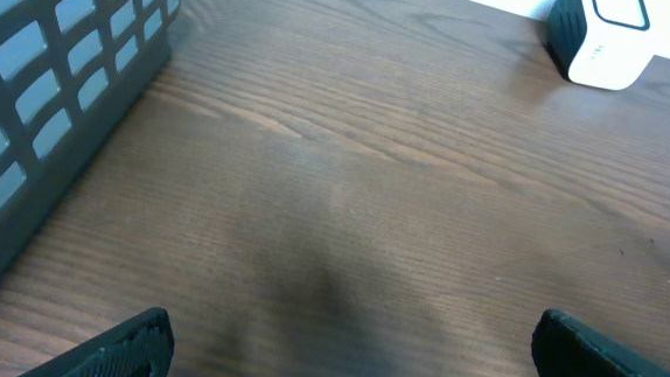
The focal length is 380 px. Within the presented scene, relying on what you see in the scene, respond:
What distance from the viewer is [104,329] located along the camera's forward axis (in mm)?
182

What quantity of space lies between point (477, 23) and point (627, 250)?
1.041 feet

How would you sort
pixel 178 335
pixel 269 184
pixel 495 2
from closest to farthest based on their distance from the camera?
pixel 178 335 → pixel 269 184 → pixel 495 2

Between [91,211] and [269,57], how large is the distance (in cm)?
19.4

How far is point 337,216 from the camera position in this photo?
0.811ft

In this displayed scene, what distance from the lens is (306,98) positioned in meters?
0.314

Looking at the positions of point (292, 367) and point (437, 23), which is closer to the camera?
point (292, 367)

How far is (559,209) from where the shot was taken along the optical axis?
290 millimetres

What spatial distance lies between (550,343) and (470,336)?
139 mm

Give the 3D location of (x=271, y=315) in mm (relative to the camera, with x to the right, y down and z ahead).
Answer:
(-33, 67, 200)

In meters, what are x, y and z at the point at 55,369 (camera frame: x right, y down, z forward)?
(-0.047, 0.030, 0.064)

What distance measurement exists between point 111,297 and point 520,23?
0.539 m

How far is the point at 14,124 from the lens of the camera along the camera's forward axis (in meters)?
0.160

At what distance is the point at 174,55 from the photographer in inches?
12.47

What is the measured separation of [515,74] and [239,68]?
0.951ft

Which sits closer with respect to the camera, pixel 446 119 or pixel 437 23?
pixel 446 119

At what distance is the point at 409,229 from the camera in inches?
9.91

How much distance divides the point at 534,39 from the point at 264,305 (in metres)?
0.468

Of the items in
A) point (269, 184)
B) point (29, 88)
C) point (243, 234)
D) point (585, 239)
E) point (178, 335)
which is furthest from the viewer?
point (585, 239)

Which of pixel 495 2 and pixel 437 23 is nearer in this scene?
pixel 437 23

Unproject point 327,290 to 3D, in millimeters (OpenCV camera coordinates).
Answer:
(-4, 58, 215)

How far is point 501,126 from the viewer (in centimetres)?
34.2

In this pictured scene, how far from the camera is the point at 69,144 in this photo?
0.204 metres
